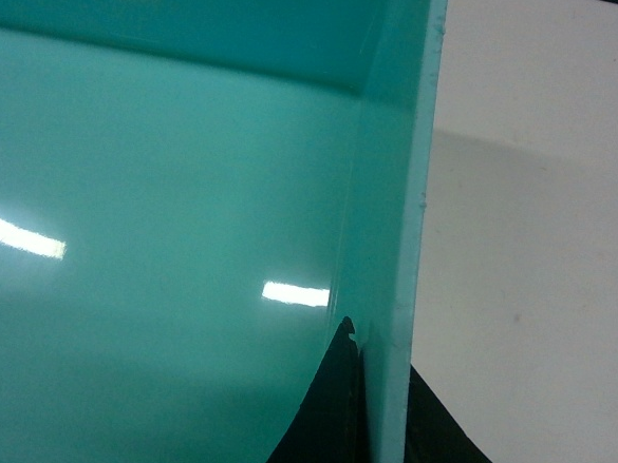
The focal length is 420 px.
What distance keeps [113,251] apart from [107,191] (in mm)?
27

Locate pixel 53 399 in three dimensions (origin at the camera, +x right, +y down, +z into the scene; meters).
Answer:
(-0.098, 0.065, 0.163)

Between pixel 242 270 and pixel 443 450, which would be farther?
pixel 242 270

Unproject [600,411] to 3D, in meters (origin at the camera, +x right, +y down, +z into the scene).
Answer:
(0.119, 0.074, 0.166)

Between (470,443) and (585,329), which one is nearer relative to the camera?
(470,443)

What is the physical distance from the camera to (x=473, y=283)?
0.594 feet

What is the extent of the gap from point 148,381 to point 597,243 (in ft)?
0.672

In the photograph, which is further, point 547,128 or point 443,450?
point 547,128

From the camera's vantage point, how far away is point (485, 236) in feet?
0.619

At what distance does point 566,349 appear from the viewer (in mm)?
173

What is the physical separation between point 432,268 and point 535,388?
0.064 m

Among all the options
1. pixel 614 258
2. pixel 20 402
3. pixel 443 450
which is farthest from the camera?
pixel 614 258

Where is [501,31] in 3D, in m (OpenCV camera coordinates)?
(0.105, -0.110, 0.229)

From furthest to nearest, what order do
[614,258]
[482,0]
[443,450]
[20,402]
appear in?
1. [482,0]
2. [614,258]
3. [20,402]
4. [443,450]

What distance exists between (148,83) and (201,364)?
12.8cm

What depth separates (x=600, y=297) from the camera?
0.182 meters

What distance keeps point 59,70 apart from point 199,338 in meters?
0.141

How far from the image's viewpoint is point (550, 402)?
0.166 meters

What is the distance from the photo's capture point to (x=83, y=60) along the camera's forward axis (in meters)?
0.201

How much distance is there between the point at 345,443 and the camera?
63 millimetres

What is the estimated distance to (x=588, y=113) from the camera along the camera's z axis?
0.215 metres

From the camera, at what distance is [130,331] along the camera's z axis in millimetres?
169

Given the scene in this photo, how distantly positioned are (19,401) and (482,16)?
28.5 cm
